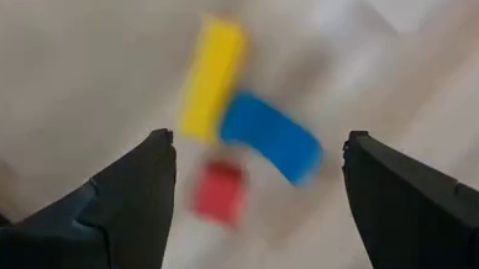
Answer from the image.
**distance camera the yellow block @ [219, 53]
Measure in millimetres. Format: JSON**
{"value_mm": 250}

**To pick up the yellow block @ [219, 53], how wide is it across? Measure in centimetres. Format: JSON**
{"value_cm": 3.0}

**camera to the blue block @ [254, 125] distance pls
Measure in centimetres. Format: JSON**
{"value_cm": 25.4}

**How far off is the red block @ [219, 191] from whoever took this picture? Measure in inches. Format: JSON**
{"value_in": 9.7}

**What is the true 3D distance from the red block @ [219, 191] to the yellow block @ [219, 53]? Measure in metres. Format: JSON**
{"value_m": 0.086}

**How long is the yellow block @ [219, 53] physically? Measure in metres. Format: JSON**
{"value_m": 0.076}

